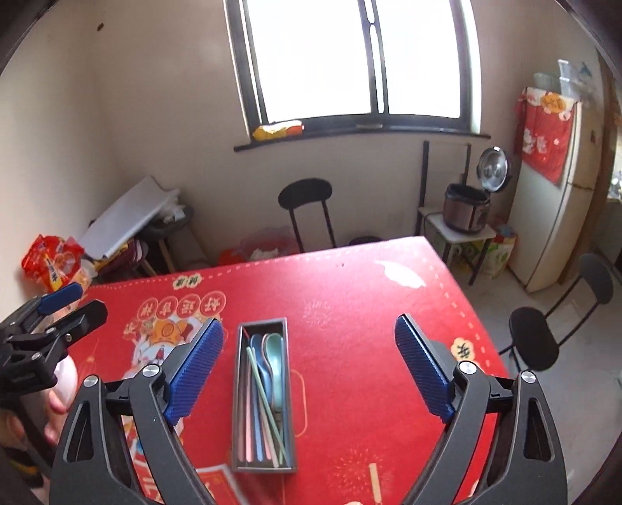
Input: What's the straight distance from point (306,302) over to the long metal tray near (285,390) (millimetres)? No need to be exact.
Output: 221
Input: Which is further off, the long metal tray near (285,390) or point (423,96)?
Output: point (423,96)
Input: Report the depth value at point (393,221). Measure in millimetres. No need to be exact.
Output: 1457
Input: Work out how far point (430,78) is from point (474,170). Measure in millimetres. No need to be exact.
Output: 664
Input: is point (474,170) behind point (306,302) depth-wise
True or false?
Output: true
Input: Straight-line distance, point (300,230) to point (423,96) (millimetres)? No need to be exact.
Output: 1164
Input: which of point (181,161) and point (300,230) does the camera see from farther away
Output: point (300,230)
